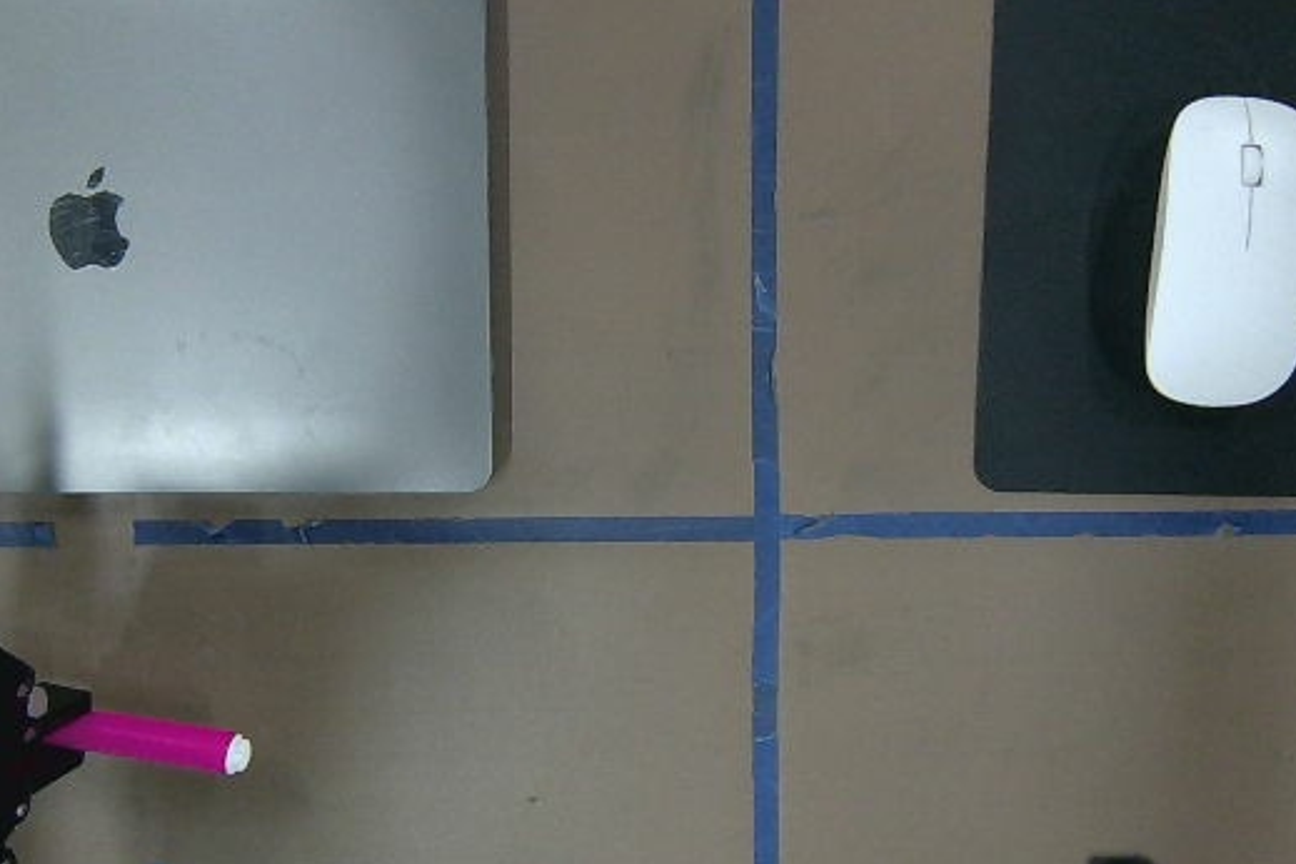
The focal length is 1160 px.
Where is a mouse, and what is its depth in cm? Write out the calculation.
Location: (1239, 245)
Opposite edges: (1220, 407), (1256, 99)
Apparent size = √((1256 - 1220)² + (407 - 99)²) = 310 px
Actual size ≈ 11.0 cm
Depth = focal length · actual size / apparent size = 1160 · 11.0 / 310 = 41.2 cm
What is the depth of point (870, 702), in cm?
45.7
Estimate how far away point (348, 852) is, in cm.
46.9
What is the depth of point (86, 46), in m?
0.430
